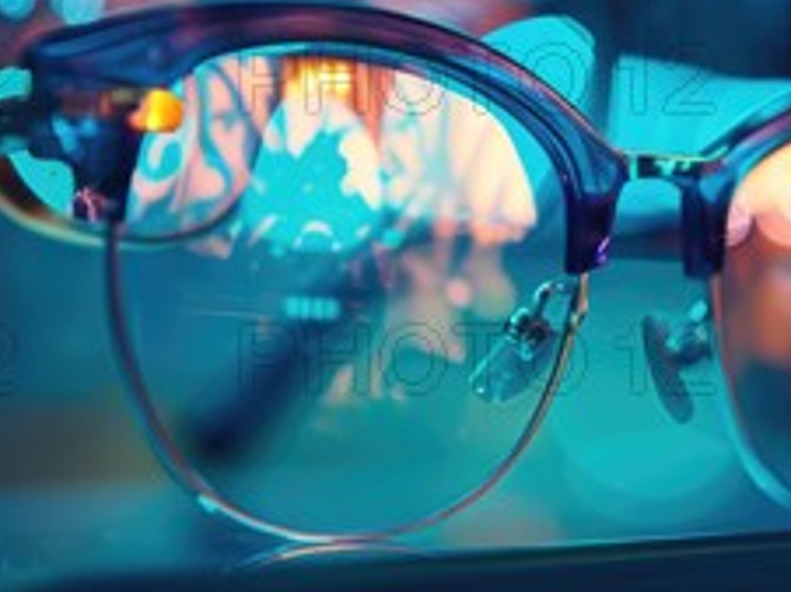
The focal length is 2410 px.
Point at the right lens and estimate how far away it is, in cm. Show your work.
Position in the image: (341, 288)
Edges: (334, 50), (348, 534)
Size in the image = √((348 − 334)² + (534 − 50)²) = 484 px
Physical size ≈ 5.1 cm
Distance = focal length × physical size / size in the image = 2410 × 5.1 / 484 = 25.4 cm
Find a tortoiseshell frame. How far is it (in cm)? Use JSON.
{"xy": [509, 92], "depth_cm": 25.5}
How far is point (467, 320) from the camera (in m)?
0.259
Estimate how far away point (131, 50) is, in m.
0.237
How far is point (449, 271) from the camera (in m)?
0.258
